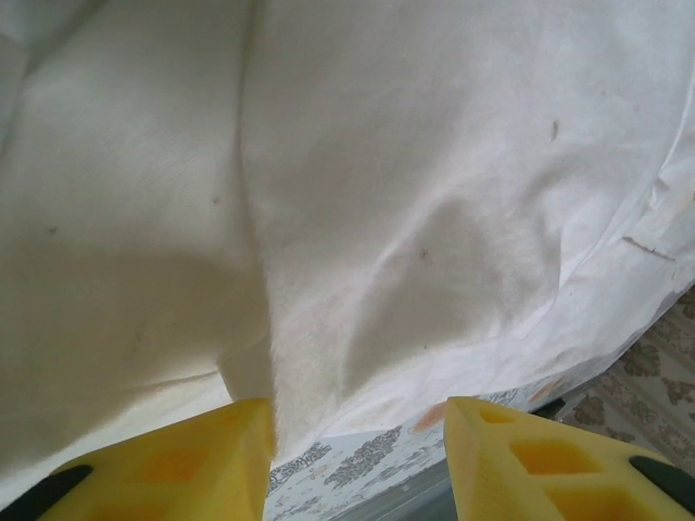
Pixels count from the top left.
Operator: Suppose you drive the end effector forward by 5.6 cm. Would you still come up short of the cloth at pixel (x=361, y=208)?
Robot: no
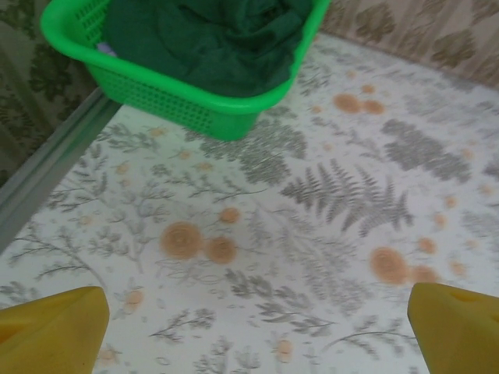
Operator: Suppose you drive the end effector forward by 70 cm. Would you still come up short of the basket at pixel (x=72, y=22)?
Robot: no
